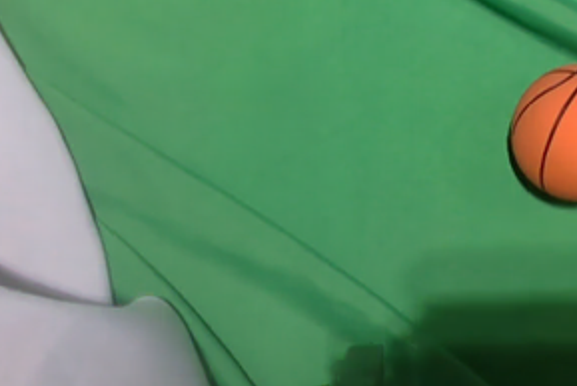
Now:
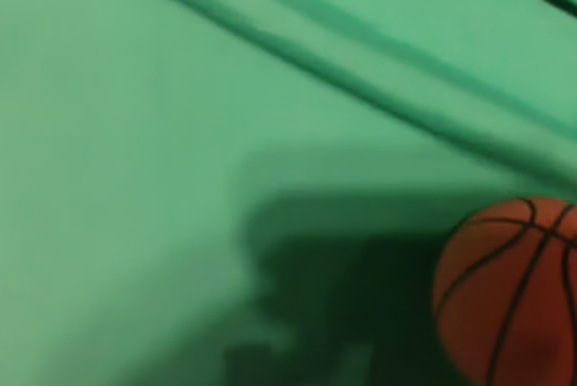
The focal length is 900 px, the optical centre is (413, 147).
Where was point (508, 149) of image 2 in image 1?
[574, 39]
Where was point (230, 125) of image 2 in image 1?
[387, 9]
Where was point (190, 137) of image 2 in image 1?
[361, 15]
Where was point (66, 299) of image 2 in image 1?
[275, 113]
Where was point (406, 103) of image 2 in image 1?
[505, 2]
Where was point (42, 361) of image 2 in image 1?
[257, 151]
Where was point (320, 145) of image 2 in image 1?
[445, 27]
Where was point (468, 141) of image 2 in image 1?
[546, 31]
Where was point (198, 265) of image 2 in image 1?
[359, 99]
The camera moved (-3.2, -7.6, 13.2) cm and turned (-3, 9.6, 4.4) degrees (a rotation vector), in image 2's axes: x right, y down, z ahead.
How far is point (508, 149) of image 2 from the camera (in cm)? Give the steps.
Match in image 1: (574, 39)
Lens distortion: small
Corrected for the turn = (574, 39) rotated by (3, -9.6, -4.4) degrees = (412, -13)
Parallax in y = -13 - 149 = -162 px
Pixels from centre = -13 - 147 = -160 px
Depth = (focal length × move down - pixels from centre × move ahead) / parallax = (900 × (-7.6) - (-160) × 13.2) / (-162) = (-6840 - (-2112)) / (-162) = -4728 / (-162) = 29.2 cm
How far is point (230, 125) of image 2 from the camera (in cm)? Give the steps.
Match in image 1: (387, 9)
Lens distortion: small
Corrected for the turn = (387, 9) rotated by (3, -9.6, -4.4) degrees = (220, -35)
Parallax in y = -35 - 125 = -160 px
Pixels from centre = -35 - 147 = -182 px
Depth = (focal length × move down - pixels from centre × move ahead) / parallax = (900 × (-7.6) - (-182) × 13.2) / (-160) = (-6840 - (-2402.4)) / (-160) = -4437.6 / (-160) = 27.7 cm
